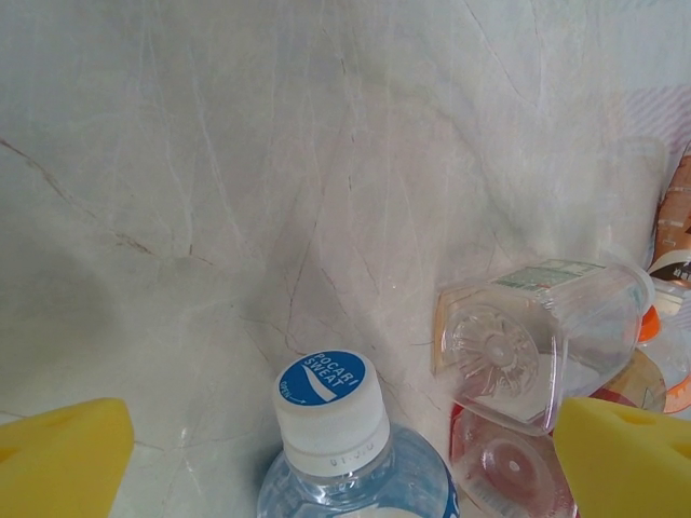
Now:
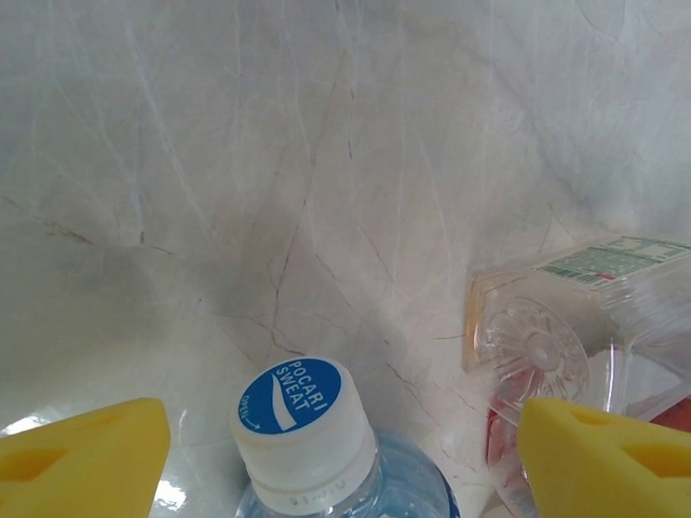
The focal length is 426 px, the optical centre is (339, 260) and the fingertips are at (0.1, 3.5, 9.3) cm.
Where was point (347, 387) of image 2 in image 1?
[370, 369]
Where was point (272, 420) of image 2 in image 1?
[314, 395]
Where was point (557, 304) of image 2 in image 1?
[510, 309]
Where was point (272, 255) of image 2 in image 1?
[289, 268]
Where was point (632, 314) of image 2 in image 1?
[566, 315]
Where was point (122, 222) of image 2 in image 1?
[176, 236]
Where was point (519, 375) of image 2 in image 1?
[480, 372]
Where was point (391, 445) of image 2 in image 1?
[396, 425]
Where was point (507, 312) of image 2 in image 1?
[470, 318]
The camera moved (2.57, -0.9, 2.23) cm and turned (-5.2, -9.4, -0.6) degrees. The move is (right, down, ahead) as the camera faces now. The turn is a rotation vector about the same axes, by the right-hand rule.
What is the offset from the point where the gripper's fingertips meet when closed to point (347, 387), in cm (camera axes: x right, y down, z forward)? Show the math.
Match in image 1: (370, 369)
Lens distortion: small
Without the rotation = (370, 369) rotated by (5.2, 9.4, 0.6) degrees = (440, 331)
Parallax in x = 440 - 347 = 93 px
Pixels from centre = 440 - 339 = 101 px
Depth = (focal length * move right - pixels from centre * move ahead) / parallax = (426 * 2.57 - 101 * 2.23) / 93 = (1094.82 - 225.23) / 93 = 869.59 / 93 = 9.4 cm
Right of the camera = (x - centre x) * depth / focal length = (347 - 339) * 9.4 / 426 = 0.2 cm
Down from the camera = (y - centre y) * depth / focal length = (387 - 260) * 9.4 / 426 = 2.8 cm
From the fingertips = (right, down, depth) - fingertips = (0.2, 2.8, 9.4) - (0.1, 3.5, 9.3) = (0.1, -0.7, 0.1) cm
Between the fingers? yes
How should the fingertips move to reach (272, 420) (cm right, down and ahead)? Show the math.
Match in image 1: (314, 395)
Lens distortion: small
Without the rotation = (314, 395) rotated by (5.2, 9.4, 0.6) degrees = (383, 354)
Parallax in x = 383 - 272 = 111 px
Pixels from centre = 383 - 339 = 44 px
Depth = (focal length * move right - pixels from centre * move ahead) / parallax = (426 * 2.57 - 44 * 2.23) / 111 = (1094.82 - 98.12) / 111 = 996.7 / 111 = 9.0 cm
Right of the camera = (x - centre x) * depth / focal length = (272 - 339) * 9.0 / 426 = -1.4 cm
Down from the camera = (y - centre y) * depth / focal length = (420 - 260) * 9.0 / 426 = 3.4 cm
From the fingertips = (right, down, depth) - fingertips = (-1.4, 3.4, 9.0) - (0.1, 3.5, 9.3) = (-1.5, -0.1, -0.3) cm
Between the fingers? yes
